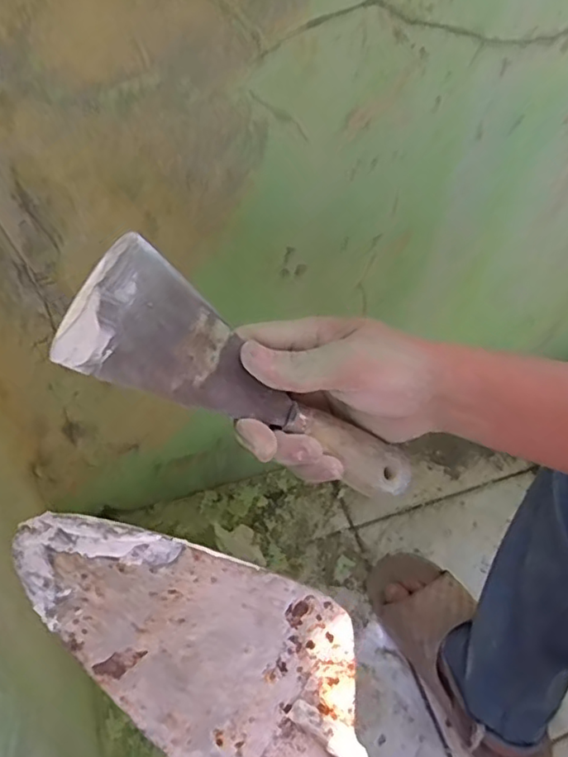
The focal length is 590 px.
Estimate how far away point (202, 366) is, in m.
0.284
